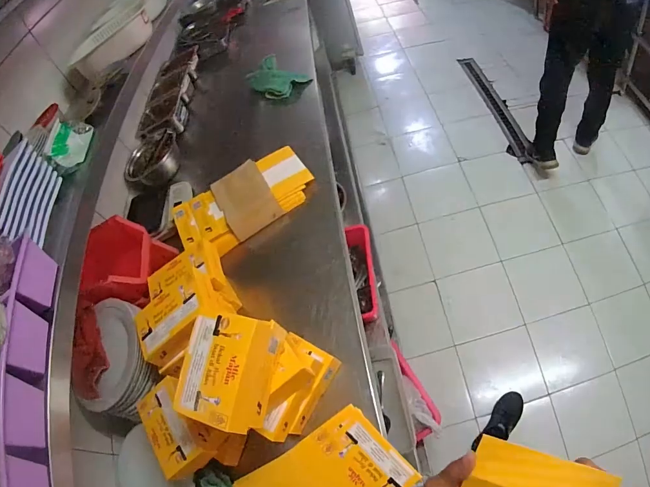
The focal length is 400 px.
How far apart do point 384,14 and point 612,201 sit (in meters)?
2.401

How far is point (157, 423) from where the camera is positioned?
0.600 m

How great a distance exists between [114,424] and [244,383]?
0.426m

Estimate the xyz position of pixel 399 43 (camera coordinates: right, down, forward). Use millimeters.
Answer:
(474, -1488, 2627)

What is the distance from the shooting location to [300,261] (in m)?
0.858

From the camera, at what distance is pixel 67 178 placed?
593mm

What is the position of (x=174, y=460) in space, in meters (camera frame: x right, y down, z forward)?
(-0.271, 0.347, 0.562)

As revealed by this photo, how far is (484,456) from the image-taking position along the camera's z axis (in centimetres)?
30.7

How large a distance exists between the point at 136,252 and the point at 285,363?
42.4cm

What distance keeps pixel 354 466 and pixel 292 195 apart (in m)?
0.594

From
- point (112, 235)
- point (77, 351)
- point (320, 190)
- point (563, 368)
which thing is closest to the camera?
point (77, 351)

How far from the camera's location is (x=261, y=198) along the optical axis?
917mm

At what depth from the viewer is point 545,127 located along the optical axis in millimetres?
1518

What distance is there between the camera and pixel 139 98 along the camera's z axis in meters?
1.325

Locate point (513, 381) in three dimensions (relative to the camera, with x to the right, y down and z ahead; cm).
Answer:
(68.8, 50.5, 127.6)

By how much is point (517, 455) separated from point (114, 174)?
1.241 m

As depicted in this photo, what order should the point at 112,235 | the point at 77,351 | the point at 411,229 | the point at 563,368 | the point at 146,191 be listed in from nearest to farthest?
the point at 77,351 < the point at 112,235 < the point at 146,191 < the point at 563,368 < the point at 411,229

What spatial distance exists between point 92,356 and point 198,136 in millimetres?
954

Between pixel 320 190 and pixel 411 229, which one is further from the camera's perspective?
pixel 411 229

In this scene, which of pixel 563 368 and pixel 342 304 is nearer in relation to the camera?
pixel 342 304

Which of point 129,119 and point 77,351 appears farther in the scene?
point 129,119

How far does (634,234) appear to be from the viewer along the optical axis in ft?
4.625

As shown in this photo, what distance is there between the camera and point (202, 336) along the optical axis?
0.530m
